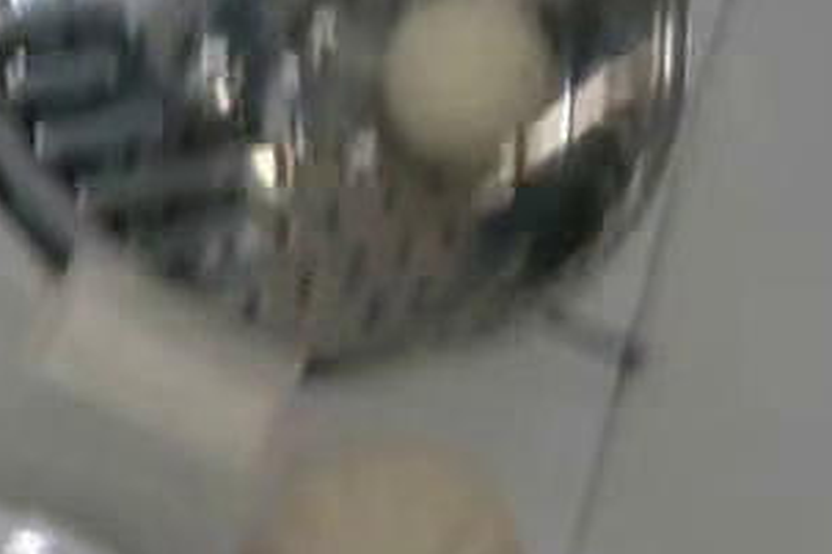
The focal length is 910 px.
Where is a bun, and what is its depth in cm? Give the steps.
Location: (464, 67)
Edges: (403, 144), (519, 8)
Size in pixels = √((519 − 403)² + (144 − 8)²) = 179 px
Real size ≈ 7.0 cm
Depth = focal length × real size ÷ size in pixels = 910 × 7.0 ÷ 179 = 35.6 cm
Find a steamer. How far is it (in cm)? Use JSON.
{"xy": [92, 144], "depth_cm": 34.3}
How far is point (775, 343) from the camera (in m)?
0.668
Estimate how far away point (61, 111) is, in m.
0.338
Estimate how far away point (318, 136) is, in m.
0.378
